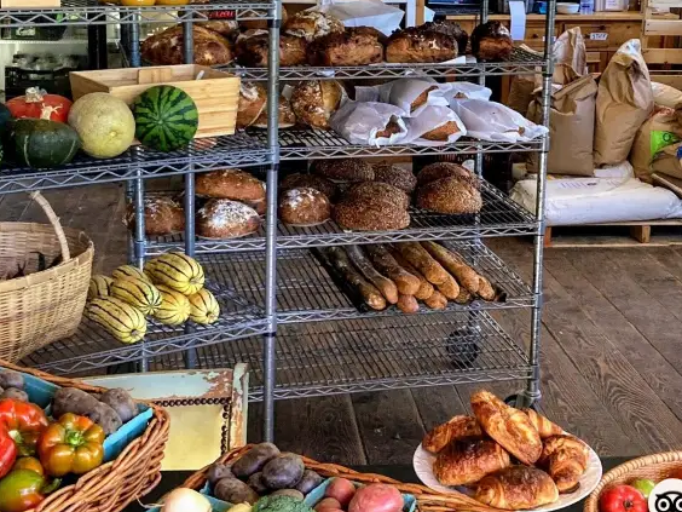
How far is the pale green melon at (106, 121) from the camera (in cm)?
273.0
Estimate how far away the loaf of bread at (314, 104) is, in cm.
366.6
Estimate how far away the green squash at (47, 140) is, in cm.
260.5
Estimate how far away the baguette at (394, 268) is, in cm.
368.8
